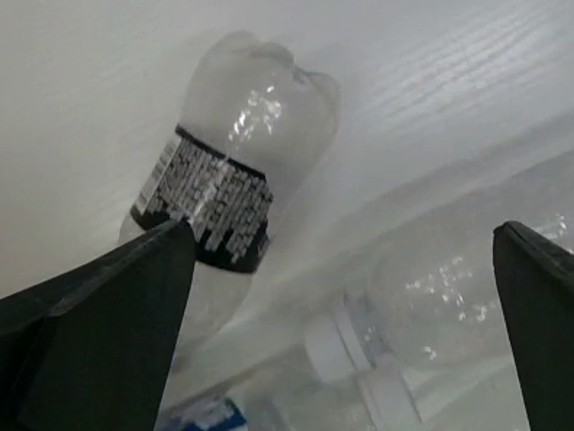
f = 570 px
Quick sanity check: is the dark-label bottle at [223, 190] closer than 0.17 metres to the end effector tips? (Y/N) Y
